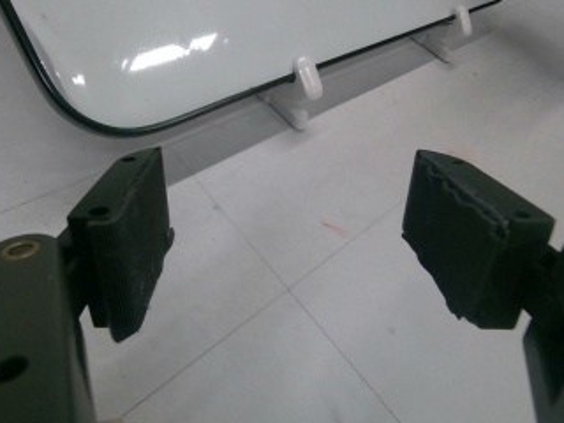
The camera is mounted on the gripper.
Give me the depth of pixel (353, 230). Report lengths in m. Its depth is about 0.189 m.
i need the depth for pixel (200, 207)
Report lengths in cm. Estimated at 17.2 cm.
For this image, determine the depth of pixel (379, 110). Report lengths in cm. That's 25.1 cm.
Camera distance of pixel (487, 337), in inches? I'd estimate 6.9 in.
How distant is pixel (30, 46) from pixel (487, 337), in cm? 21.6 cm
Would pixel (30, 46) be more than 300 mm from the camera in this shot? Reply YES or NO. NO
